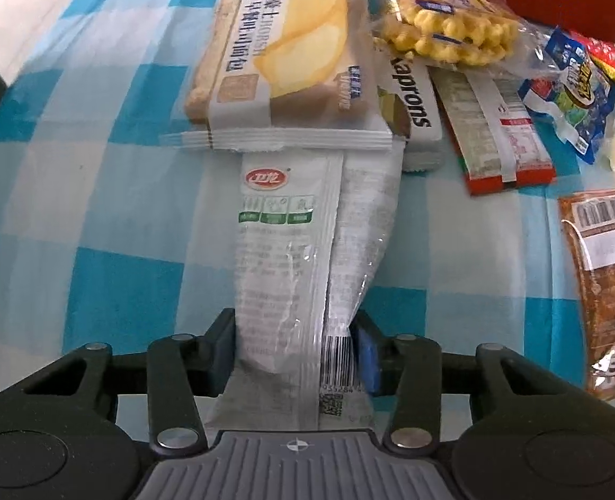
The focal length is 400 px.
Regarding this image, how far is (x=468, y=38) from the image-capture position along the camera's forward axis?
0.172m

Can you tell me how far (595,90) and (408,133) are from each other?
6.40 inches

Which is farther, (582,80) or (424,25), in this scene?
(582,80)

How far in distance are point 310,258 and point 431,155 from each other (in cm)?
8.7

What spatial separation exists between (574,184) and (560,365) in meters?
0.106

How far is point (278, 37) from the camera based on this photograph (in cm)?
17.4

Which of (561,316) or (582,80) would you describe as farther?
(582,80)

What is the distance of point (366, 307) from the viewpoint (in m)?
0.171

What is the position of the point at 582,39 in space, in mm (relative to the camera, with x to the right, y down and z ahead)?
(228, -167, 232)

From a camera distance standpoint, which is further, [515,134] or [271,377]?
[515,134]

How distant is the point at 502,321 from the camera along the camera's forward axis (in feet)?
0.565

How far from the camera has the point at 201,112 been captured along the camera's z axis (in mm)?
160

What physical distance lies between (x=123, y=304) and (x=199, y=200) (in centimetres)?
5.9

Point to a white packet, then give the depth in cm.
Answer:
(297, 253), 14.0 cm

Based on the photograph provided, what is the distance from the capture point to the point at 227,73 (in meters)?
0.165

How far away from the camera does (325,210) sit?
0.143 m

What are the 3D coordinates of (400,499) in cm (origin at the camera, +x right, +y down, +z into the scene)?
(1.4, 3.6, 4.8)

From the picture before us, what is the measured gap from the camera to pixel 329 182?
14.7cm

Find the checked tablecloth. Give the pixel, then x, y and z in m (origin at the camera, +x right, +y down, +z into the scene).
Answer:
(59, 136), at (-0.138, -0.062, 0.183)
